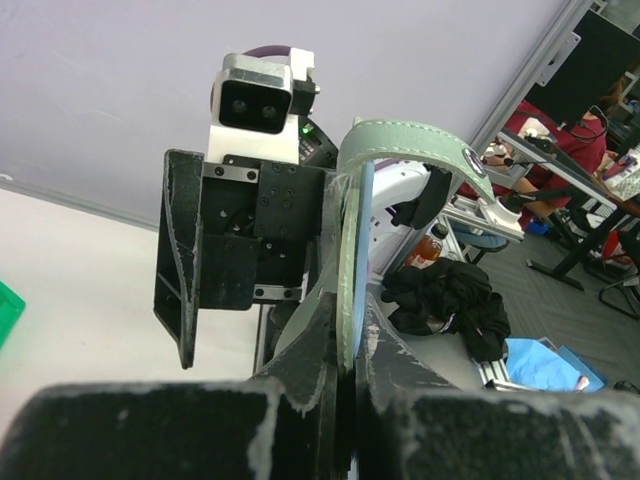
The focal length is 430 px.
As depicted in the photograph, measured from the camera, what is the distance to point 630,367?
2797mm

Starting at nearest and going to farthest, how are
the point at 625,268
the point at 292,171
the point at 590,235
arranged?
the point at 292,171, the point at 590,235, the point at 625,268

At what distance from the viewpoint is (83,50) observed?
73.5 cm

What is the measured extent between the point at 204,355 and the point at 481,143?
641 millimetres

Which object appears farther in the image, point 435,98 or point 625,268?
point 625,268

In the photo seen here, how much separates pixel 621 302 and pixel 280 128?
424.2 cm

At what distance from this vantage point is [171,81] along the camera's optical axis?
76.8 cm

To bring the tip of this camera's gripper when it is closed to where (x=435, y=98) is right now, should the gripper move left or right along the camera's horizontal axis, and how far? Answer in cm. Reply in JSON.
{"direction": "right", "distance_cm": 20.7}

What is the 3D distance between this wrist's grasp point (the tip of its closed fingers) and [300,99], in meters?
0.168

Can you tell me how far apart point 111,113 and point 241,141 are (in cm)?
62.7

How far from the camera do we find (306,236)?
29.3cm

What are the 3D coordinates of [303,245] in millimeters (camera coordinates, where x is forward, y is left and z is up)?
(302, 11, -4)

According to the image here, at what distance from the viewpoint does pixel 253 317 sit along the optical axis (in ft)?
2.649

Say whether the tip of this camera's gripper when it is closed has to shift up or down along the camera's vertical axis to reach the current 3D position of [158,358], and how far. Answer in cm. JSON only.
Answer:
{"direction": "down", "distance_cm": 16.2}

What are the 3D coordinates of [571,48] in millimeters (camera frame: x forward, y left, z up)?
(846, -517, 395)

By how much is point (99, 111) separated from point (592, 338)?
3245 millimetres

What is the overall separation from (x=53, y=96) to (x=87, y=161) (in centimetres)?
12.7

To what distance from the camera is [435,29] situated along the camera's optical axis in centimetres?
72.1

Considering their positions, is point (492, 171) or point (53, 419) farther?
point (492, 171)

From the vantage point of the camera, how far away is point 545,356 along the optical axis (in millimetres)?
2089

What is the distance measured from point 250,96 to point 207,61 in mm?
553

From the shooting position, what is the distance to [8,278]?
2.234 ft

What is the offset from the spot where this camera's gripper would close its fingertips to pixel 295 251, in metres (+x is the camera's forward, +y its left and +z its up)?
(0.154, 0.026, 0.011)

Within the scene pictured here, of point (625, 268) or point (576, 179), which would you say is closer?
point (576, 179)

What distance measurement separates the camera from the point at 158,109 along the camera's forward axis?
0.798 m

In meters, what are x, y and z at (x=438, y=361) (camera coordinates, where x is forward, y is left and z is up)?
(0.906, -0.254, -0.260)

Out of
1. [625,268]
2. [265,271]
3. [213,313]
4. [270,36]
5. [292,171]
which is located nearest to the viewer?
[292,171]
